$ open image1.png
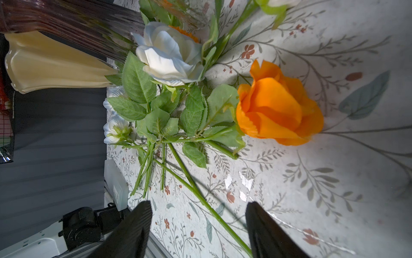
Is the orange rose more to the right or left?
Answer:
Right
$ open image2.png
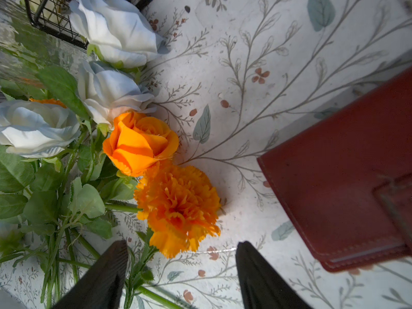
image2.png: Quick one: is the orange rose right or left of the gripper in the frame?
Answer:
Left
